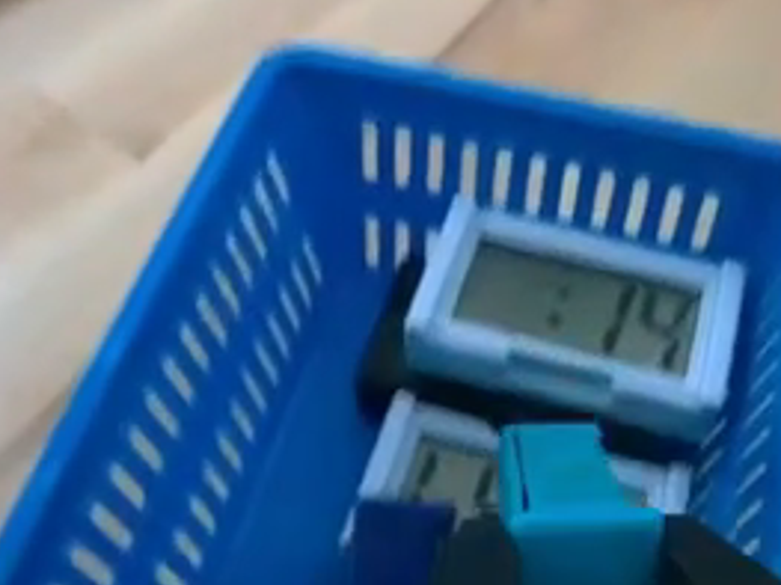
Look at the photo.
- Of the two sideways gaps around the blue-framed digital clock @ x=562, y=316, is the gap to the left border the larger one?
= yes
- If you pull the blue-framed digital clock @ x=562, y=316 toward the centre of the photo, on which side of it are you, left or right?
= left
